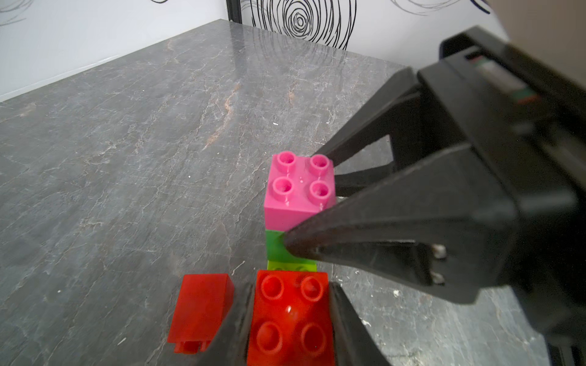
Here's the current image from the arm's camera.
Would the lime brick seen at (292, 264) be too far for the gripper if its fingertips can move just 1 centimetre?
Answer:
Yep.
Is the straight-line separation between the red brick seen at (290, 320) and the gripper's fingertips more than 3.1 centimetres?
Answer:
Nope.
